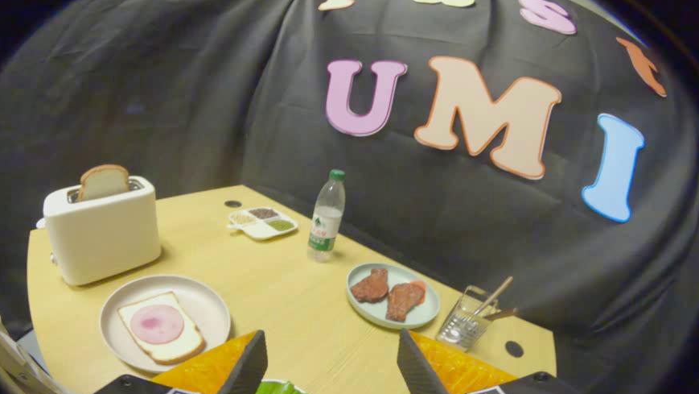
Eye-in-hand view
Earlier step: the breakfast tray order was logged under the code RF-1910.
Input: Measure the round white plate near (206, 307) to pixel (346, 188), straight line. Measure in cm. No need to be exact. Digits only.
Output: 62
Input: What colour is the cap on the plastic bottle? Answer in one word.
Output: Green
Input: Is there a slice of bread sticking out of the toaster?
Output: Yes, a slice of bread is sticking out of the top of the toaster.
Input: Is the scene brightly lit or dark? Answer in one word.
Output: Bright
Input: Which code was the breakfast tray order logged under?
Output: The breakfast tray order was logged under the code RF-1910.
